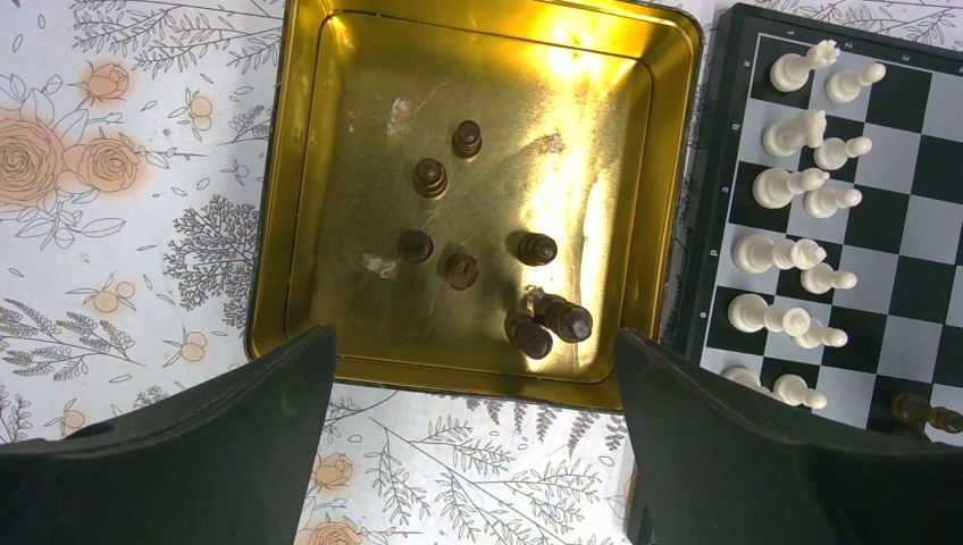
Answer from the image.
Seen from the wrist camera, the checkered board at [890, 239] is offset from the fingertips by 8 inches right.
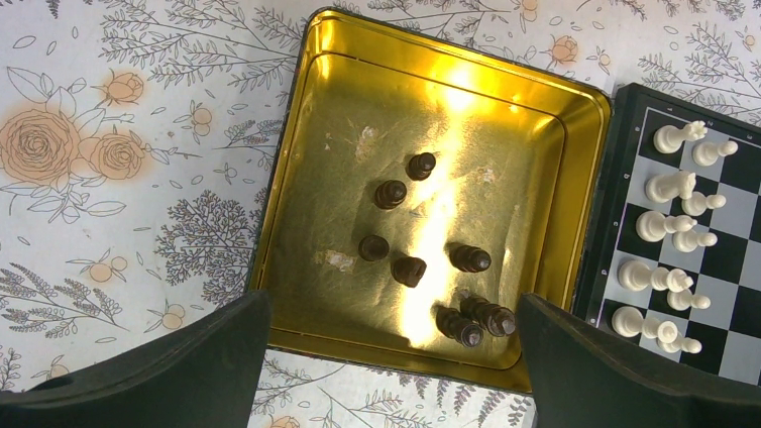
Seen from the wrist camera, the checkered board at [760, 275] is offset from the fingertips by 10 inches right.
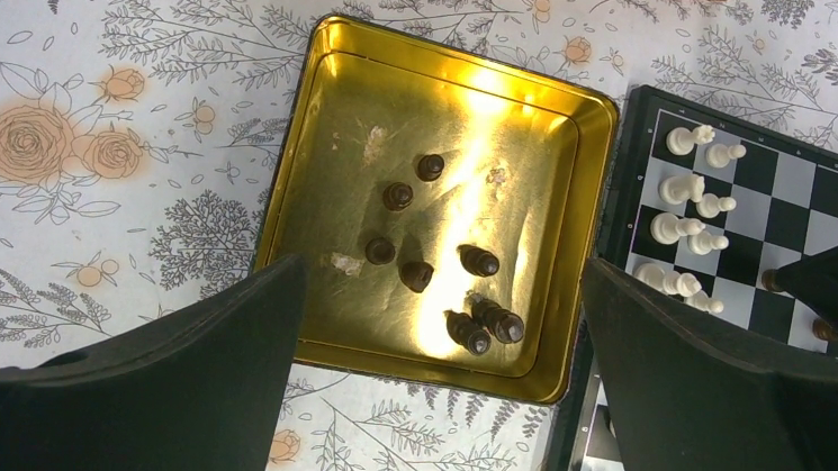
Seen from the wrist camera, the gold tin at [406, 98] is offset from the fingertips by 1 inch left.
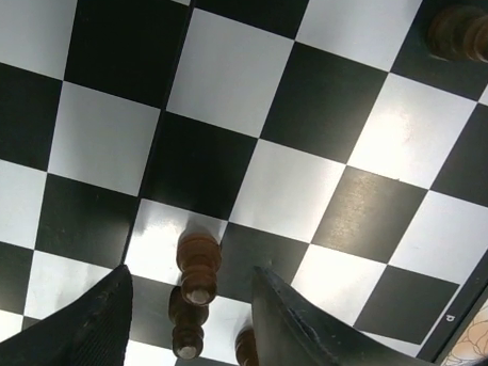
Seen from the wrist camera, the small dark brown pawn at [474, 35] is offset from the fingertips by 3 inches right.
